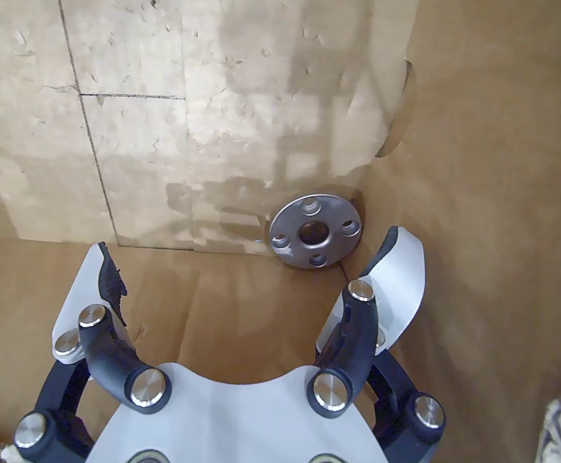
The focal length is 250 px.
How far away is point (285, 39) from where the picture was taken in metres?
0.126

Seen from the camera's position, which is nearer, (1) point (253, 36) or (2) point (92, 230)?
(1) point (253, 36)

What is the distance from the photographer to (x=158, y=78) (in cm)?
12.8

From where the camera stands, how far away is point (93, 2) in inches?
4.09

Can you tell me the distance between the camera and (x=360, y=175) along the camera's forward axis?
0.177m

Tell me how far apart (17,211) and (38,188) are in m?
0.035

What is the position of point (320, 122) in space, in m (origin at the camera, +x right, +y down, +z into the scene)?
(0.024, -0.066, 0.153)

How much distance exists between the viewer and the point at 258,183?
0.173 metres

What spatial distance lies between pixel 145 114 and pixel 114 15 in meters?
0.051

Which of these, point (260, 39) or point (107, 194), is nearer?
point (260, 39)

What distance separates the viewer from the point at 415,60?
0.438 ft

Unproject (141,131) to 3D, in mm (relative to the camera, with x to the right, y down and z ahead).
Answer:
(-87, -61, 144)

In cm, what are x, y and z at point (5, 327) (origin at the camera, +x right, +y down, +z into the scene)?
(-18.3, 6.5, 14.1)

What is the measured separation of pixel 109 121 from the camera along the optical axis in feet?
0.452

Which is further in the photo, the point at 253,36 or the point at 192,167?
the point at 192,167

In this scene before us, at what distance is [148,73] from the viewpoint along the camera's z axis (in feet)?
0.414

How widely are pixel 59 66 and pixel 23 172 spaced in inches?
3.28

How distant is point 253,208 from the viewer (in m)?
0.184

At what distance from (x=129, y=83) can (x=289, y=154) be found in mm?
103

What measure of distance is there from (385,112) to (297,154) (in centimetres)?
5.9

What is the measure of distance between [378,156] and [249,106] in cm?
9.0
